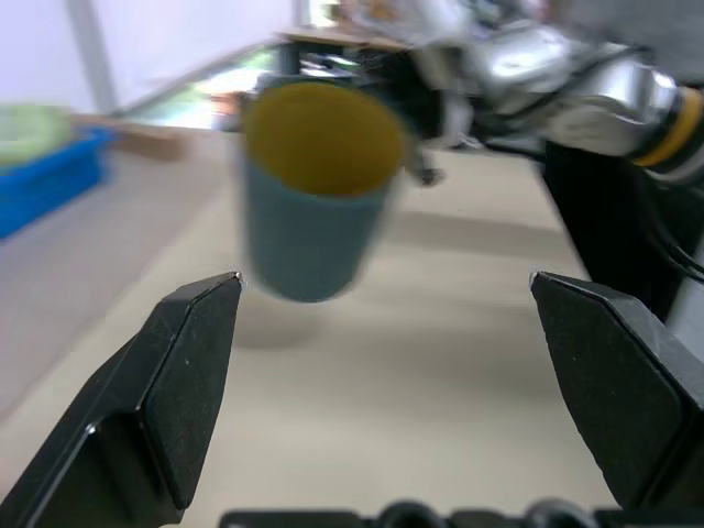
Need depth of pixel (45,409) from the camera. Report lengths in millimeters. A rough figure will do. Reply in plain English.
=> Approximately 264 mm.
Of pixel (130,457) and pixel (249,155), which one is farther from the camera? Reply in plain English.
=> Probably pixel (249,155).
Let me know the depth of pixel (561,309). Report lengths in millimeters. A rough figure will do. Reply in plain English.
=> About 89 mm.
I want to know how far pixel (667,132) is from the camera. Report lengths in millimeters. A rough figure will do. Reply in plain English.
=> It's about 293 mm away.
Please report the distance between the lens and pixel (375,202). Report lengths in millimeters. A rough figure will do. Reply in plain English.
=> Roughly 215 mm.
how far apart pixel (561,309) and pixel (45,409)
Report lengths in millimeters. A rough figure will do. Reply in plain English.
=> The distance is about 300 mm.
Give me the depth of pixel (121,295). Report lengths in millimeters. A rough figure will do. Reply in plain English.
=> Looks like 359 mm.
